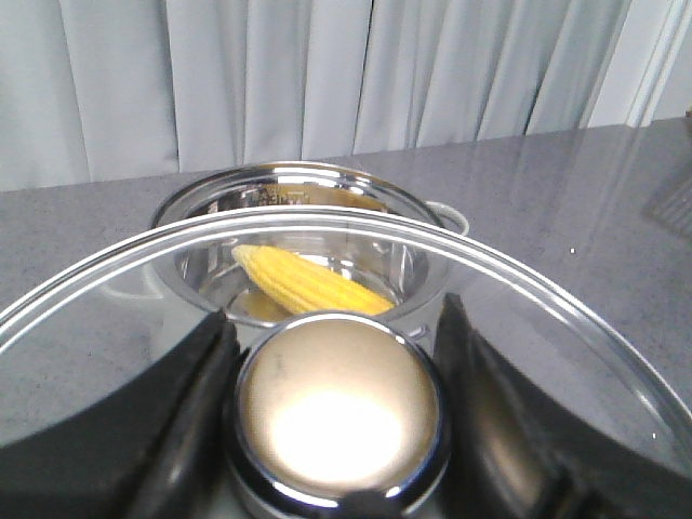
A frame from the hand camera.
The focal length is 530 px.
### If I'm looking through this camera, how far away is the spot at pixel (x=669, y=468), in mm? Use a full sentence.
Along the camera's viewing axis, the spot at pixel (x=669, y=468) is 69mm out.

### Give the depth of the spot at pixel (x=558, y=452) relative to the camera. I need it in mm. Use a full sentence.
The spot at pixel (x=558, y=452) appears at a camera distance of 72mm.

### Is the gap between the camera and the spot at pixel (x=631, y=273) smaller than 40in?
yes

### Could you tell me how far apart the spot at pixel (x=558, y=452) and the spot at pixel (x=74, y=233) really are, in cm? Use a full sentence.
The vector from the spot at pixel (x=558, y=452) to the spot at pixel (x=74, y=233) has a length of 64.6cm.

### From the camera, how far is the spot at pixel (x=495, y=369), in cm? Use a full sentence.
The spot at pixel (x=495, y=369) has a depth from the camera of 9.4cm.

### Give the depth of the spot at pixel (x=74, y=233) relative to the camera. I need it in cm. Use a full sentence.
The spot at pixel (x=74, y=233) has a depth from the camera of 61.8cm.

